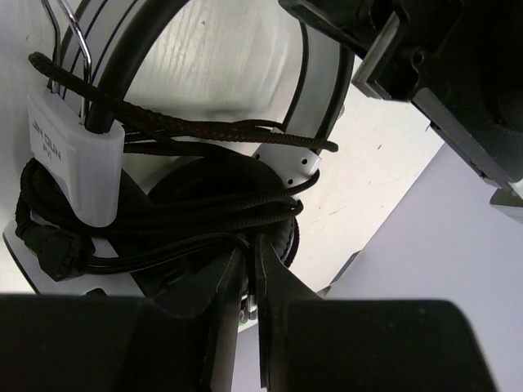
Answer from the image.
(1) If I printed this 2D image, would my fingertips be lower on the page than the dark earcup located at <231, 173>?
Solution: Yes.
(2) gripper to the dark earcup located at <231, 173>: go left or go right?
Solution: Left!
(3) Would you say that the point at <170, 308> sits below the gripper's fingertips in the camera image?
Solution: Yes.
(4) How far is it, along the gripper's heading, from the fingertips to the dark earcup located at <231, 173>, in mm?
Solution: 61 mm along the approach axis.
